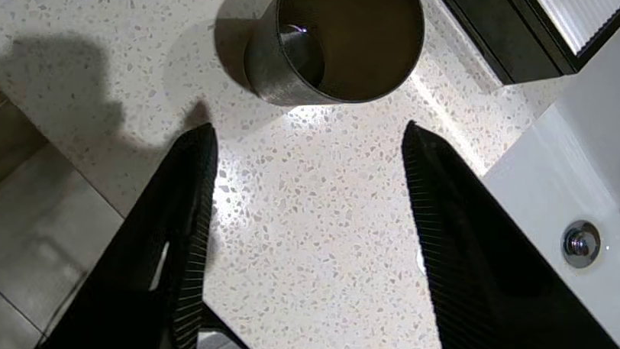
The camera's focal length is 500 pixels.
Operator: I'd like the distance from the camera to the dark grey cup at (335,22). Give it in inches. No need to be exact. Format: JSON
Robot: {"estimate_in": 12}
Operator: Figure out whether the surface at (335,318) or the surface at (85,32) is nearer the camera. Format: JSON
Robot: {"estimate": "surface at (85,32)"}
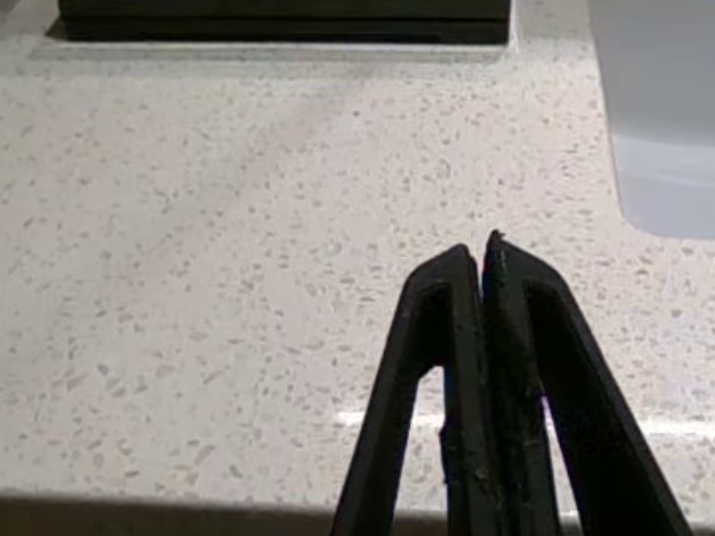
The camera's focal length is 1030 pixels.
Operator: I'd like the distance from the camera to the surface at (381,227). Give it in inches. No need to be exact. Format: JSON
Robot: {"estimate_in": 15}
Operator: Figure out whether the surface at (105,490) or the surface at (64,116) is nearer the camera. Format: JSON
Robot: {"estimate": "surface at (105,490)"}
